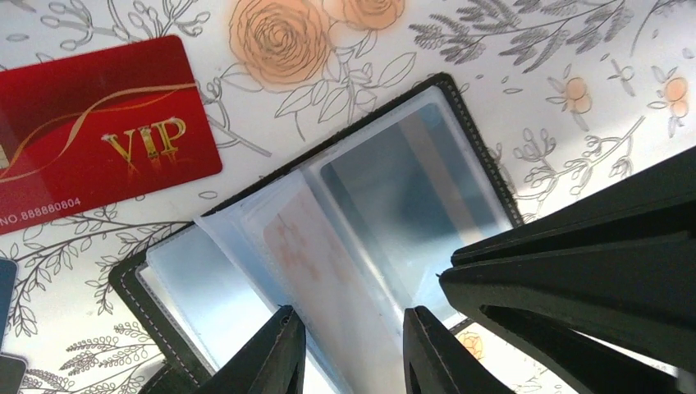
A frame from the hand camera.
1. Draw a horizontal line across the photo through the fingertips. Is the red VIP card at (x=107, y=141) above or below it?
In the photo, the red VIP card at (x=107, y=141) is above the fingertips.
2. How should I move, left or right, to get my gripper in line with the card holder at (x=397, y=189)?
My answer: right.
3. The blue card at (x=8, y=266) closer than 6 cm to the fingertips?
No.
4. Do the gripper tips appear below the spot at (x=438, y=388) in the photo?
No.
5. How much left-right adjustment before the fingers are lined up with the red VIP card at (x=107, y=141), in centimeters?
That's 9.2 cm to the left.
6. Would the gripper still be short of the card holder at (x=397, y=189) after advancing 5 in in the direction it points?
No.
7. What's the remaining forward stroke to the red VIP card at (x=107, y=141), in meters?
Looks like 0.054 m.
